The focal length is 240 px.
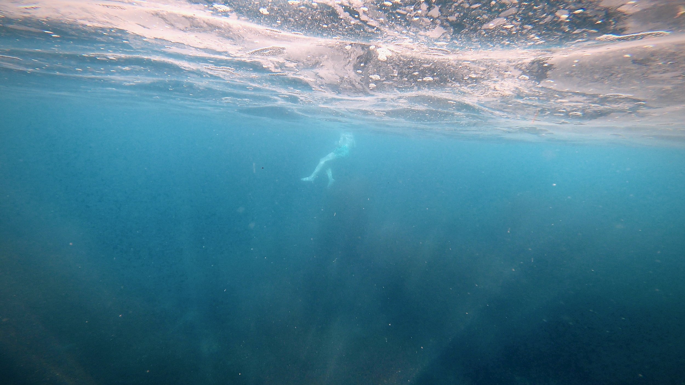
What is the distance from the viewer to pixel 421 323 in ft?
28.7

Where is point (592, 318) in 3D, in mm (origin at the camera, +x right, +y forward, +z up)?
(9044, 8820, -4554)

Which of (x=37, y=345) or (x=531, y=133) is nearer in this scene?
(x=37, y=345)

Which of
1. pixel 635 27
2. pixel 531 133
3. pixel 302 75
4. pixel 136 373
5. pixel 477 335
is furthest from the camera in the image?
pixel 531 133

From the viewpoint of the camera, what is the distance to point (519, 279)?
11.1 metres

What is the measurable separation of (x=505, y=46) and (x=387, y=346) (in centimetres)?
917

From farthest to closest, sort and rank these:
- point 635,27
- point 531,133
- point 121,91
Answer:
1. point 531,133
2. point 121,91
3. point 635,27

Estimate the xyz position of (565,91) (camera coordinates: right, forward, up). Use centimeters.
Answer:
(831, 908, 377)

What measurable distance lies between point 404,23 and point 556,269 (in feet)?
44.4

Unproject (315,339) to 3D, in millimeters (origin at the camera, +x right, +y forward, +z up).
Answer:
(-906, 8188, -4927)

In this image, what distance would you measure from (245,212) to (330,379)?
15.0m

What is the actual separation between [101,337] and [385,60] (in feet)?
41.9

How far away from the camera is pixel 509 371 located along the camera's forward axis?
7.18 metres

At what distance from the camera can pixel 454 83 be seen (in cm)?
941

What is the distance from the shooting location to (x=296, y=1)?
16.4ft

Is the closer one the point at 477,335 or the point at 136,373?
the point at 136,373

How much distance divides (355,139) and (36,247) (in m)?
37.9

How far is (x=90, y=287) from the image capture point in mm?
9781

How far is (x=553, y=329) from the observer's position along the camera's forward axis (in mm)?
8422

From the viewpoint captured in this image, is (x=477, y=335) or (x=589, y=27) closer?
(x=589, y=27)

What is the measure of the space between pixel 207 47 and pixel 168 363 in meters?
10.1

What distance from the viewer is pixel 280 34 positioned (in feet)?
22.1

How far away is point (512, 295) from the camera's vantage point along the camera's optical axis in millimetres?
10039
